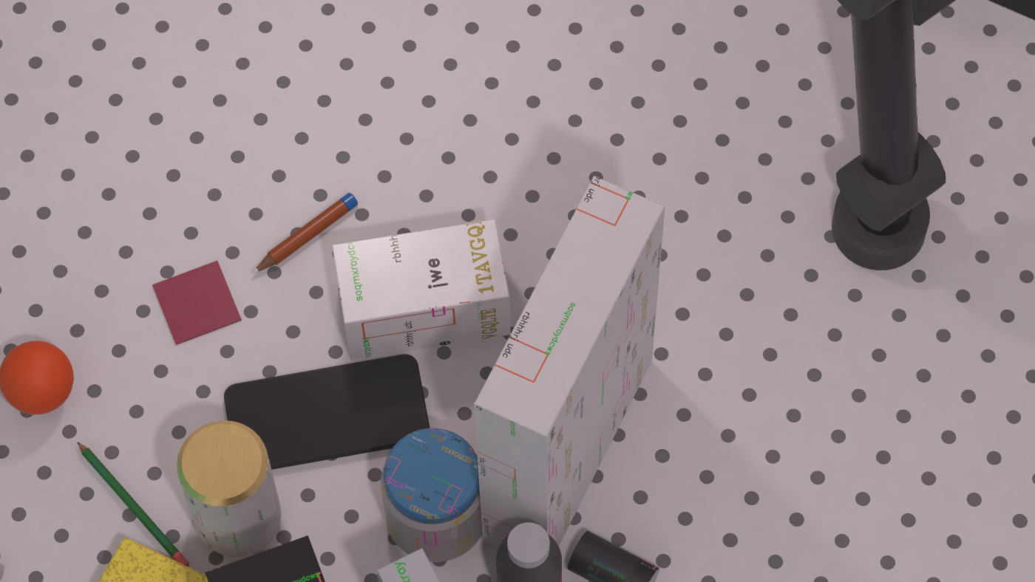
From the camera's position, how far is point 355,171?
234.9 centimetres

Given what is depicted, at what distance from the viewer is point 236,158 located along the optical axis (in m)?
2.355

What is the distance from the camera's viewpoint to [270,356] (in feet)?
7.501

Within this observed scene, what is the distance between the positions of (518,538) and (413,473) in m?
0.102

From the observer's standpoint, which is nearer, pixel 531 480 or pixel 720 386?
pixel 531 480

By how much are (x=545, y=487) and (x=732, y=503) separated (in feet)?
0.776

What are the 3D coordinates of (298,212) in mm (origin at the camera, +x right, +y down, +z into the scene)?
(-174, -62, 2336)

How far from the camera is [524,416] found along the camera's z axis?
196.1 cm

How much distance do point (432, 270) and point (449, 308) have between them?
0.032 meters

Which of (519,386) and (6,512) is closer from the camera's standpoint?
(519,386)

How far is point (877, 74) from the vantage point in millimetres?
2097

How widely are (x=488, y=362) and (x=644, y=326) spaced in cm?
16.7

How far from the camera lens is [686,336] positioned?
7.511 feet

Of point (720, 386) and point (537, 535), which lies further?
point (720, 386)

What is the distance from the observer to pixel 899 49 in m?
2.076

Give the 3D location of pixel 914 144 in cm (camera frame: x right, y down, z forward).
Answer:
(29.5, -10.9, 218.4)

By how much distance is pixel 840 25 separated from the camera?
239.8 cm
